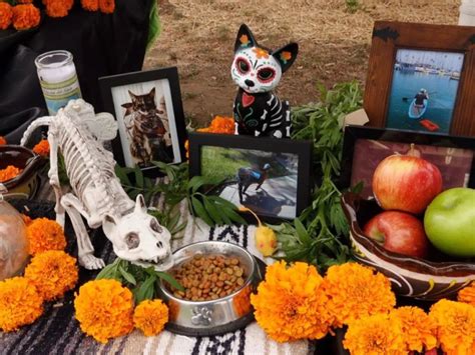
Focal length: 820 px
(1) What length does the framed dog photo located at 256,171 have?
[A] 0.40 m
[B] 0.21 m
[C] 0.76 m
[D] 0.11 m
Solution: [B] 0.21 m
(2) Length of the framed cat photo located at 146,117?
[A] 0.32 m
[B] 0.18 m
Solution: [B] 0.18 m
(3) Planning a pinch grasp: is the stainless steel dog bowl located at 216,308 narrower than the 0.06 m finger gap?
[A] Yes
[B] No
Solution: [B] No
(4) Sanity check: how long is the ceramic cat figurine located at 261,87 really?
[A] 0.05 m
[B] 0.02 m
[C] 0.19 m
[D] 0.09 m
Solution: [C] 0.19 m
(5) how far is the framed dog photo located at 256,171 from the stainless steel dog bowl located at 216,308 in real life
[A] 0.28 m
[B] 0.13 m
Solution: [A] 0.28 m
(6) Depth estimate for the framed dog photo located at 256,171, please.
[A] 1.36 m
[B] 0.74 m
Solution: [A] 1.36 m
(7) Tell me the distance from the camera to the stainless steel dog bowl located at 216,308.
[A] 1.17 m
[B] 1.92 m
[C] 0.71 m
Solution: [A] 1.17 m
